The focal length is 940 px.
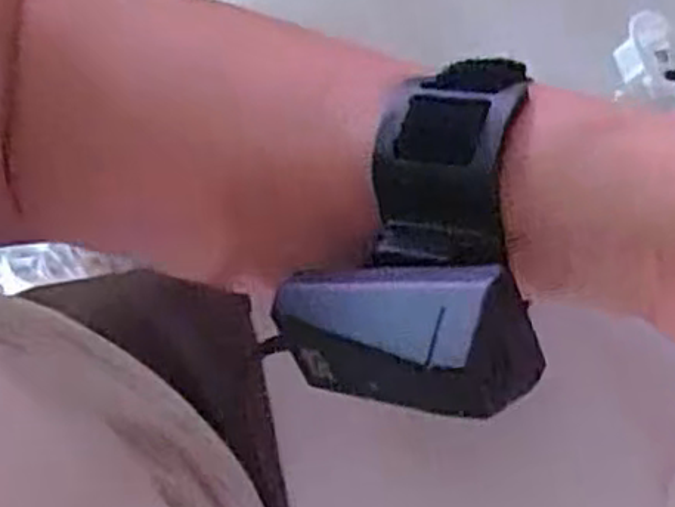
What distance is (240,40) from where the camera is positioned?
28.9cm

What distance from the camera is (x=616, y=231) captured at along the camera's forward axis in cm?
22.3

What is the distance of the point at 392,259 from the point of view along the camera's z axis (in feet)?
0.805

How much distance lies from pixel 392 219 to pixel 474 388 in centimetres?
5.3

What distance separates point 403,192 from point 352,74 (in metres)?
0.042

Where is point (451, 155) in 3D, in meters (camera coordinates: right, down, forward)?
(0.029, -0.024, 0.239)

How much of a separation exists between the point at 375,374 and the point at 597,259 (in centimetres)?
6.2

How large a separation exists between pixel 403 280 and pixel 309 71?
0.243ft

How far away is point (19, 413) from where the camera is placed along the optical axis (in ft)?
0.776

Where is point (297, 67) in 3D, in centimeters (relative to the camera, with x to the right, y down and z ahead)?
(-1.1, -5.3, 27.8)

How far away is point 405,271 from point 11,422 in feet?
0.333

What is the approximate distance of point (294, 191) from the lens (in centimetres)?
26.8

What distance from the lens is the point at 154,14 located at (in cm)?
30.4

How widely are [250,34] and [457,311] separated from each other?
0.118 meters

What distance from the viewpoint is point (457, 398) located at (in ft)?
0.745

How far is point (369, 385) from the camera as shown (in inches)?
9.51

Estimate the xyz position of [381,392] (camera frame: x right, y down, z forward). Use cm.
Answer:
(1.1, 3.5, 23.8)

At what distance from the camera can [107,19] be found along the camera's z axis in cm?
30.3
